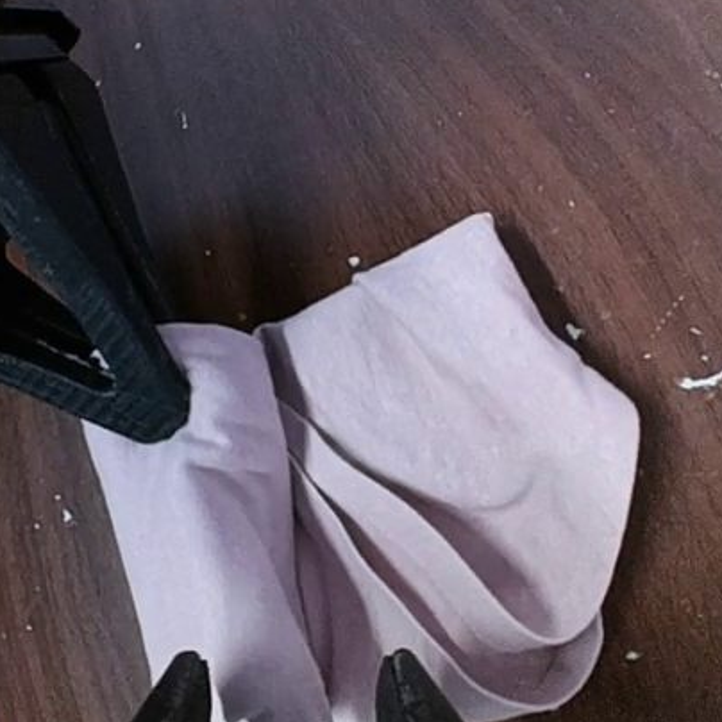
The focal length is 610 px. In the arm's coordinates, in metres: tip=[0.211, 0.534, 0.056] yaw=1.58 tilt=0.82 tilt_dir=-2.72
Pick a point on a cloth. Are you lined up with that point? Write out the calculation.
Cloth: at (401, 469)
Spot straight below the gripper: (321, 666)
Offset right in the image: about 0.012 m
Offset up in the image: about 0.039 m
Image right, in the arm's axes = (cos(yaw), sin(yaw)) = (cos(1.58), sin(1.58)) = (-0.009, 1.000)
Image up, in the arm's axes = (-sin(yaw), cos(yaw)) = (-1.000, -0.009)
Move = offset right * image right + offset up * image up = 0.012 * (-0.009, 1.000) + 0.039 * (-1.000, -0.009) = (-0.039, 0.012) m
Goal = tip + move = (0.211, 0.534) + (-0.039, 0.012) = (0.172, 0.546) m
Distance to move = sqrt((-0.039)^2 + 0.012^2) = 0.041 m
Lined up (within 0.02 m)? 0.041 >= 0.02, so no
